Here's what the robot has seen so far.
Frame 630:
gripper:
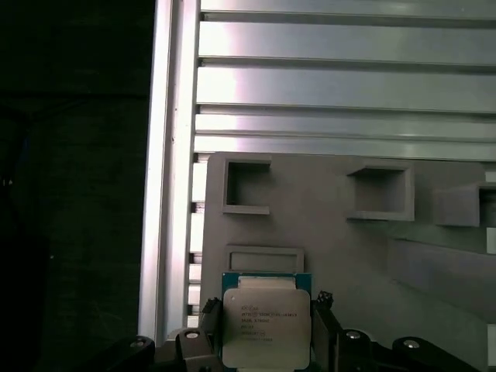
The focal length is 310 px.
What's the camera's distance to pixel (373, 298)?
About 9.1 inches.
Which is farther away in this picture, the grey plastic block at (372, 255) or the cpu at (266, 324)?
The grey plastic block.
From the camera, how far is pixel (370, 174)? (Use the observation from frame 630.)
About 8.8 inches.
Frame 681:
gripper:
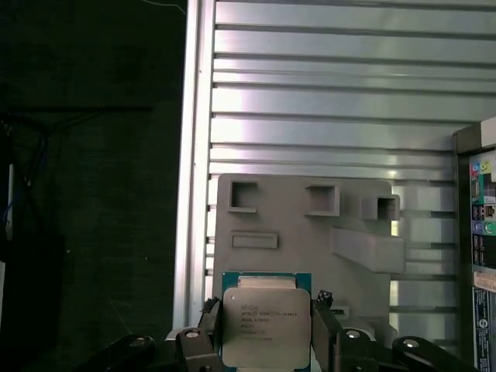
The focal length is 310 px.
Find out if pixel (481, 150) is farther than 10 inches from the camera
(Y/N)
Y.
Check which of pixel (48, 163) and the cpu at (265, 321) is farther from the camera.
Pixel (48, 163).
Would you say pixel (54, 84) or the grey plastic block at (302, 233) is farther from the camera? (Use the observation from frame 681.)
Pixel (54, 84).
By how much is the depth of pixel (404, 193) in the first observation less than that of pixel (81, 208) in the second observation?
39.9 inches.
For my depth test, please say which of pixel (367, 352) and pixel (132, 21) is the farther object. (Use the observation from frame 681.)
Pixel (132, 21).
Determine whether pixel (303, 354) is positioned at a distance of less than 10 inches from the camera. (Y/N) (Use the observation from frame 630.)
Y.
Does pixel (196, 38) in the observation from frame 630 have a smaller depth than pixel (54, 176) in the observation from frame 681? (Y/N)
Y.
